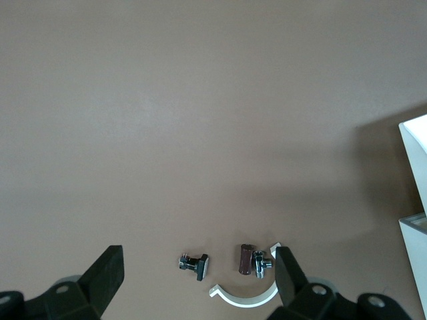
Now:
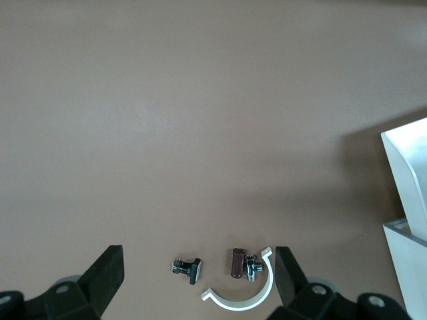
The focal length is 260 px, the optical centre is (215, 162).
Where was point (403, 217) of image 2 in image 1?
[421, 212]
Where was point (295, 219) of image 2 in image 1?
[306, 215]
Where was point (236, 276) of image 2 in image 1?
[244, 272]
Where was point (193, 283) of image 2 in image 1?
[200, 279]
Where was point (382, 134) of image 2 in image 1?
[400, 125]
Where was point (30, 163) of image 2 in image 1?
[34, 157]
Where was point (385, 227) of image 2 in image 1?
[401, 223]
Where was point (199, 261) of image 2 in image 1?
[206, 256]
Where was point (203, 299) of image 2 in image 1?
[210, 295]
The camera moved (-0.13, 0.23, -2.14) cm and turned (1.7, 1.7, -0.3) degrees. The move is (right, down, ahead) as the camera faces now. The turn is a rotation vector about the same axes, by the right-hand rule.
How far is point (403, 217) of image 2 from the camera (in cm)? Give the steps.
Match in image 1: (421, 212)
Lens distortion: small
With the camera's turn undone = (421, 212) rotated by (-1.7, -1.7, 0.3) degrees = (410, 220)
Disparity in x = 410 - 403 = 7 px, too small to triangulate
Estimated depth ≈ 59.6 cm
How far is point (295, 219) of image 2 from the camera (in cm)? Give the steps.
Match in image 1: (306, 215)
Lens distortion: small
With the camera's turn undone = (306, 215) rotated by (-1.7, -1.7, 0.3) degrees = (298, 223)
Disparity in y = 223 - 219 = 4 px, too small to triangulate
Estimated depth ≈ 60.2 cm
